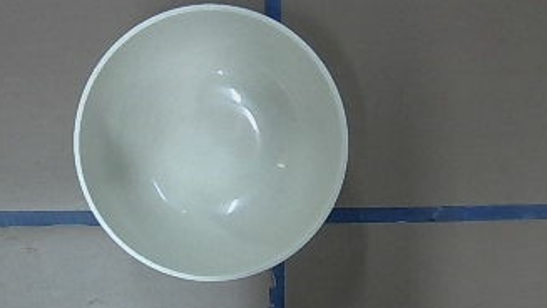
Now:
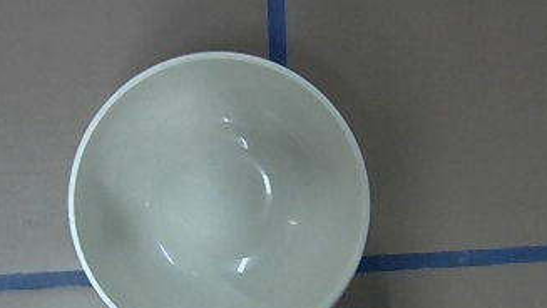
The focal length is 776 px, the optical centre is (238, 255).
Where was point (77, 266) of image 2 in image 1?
[81, 204]
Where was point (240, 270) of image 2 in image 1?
[229, 211]
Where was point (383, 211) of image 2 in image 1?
[364, 166]
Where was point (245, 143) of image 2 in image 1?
[237, 94]
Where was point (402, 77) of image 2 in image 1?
[385, 42]
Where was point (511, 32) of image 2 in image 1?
[486, 4]
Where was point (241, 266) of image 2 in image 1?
[231, 208]
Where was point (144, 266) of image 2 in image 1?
[141, 206]
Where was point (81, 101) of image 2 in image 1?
[89, 52]
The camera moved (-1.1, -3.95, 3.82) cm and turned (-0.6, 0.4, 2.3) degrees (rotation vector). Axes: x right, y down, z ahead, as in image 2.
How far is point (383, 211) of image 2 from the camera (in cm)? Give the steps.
Match in image 1: (364, 166)
Lens distortion: small
With the camera's turn undone = (364, 166) rotated by (0.6, -0.4, -2.3) degrees = (355, 153)
Shift in y = 153 − 211 = -58 px
Pixels from centre = 153 − 255 = -102 px
Depth = (focal length × move down − pixels from centre × move ahead) / shift = (776 × (-3.95) − (-102) × 3.82) / (-58) = (-3065.2 − (-389.64)) / (-58) = -2675.56 / (-58) = 46.1 cm
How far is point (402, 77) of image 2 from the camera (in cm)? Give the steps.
Match in image 1: (385, 42)
Lens distortion: small
With the camera's turn undone = (385, 42) rotated by (0.6, -0.4, -2.3) degrees = (371, 28)
Shift in y = 28 − 77 = -49 px
Pixels from centre = 28 − 255 = -227 px
Depth = (focal length × move down − pixels from centre × move ahead) / shift = (776 × (-3.95) − (-227) × 3.82) / (-49) = (-3065.2 − (-867.14)) / (-49) = -2198.06 / (-49) = 44.9 cm
